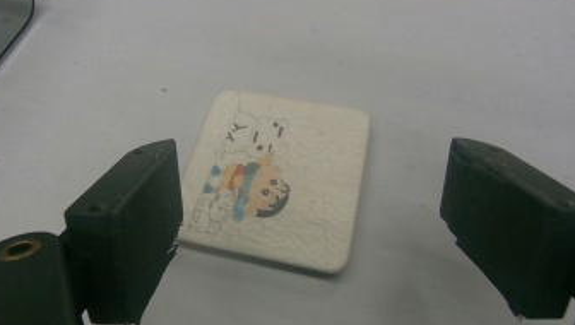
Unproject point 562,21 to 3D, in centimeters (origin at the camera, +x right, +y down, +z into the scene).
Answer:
(11.3, -5.8, 15.3)

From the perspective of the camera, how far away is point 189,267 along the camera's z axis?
0.373 ft

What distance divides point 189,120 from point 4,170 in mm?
69

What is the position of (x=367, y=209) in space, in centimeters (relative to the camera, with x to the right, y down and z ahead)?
(2.6, 1.5, 12.0)

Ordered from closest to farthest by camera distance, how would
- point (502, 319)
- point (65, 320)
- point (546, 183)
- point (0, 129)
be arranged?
point (65, 320) → point (546, 183) → point (502, 319) → point (0, 129)

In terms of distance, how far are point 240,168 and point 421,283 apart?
66mm

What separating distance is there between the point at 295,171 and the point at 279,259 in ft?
0.093

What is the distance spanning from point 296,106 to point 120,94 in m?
0.071

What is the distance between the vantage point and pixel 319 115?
0.131 m

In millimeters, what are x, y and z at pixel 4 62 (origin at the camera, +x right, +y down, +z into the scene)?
(-122, -43, 158)

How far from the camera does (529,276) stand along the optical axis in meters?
0.070

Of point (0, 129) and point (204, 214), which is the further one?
point (0, 129)

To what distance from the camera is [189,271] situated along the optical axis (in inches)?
4.45

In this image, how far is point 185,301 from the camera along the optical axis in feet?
0.357

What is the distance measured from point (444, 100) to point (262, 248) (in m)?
0.086

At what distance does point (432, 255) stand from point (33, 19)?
7.69 inches

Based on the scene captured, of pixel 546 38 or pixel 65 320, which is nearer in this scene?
pixel 65 320

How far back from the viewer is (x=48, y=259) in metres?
0.060

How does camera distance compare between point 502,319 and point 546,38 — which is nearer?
point 502,319

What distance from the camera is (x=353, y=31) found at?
0.511ft

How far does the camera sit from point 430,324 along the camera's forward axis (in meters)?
0.103

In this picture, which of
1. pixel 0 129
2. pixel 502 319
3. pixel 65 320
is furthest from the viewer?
pixel 0 129

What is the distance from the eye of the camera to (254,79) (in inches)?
5.78
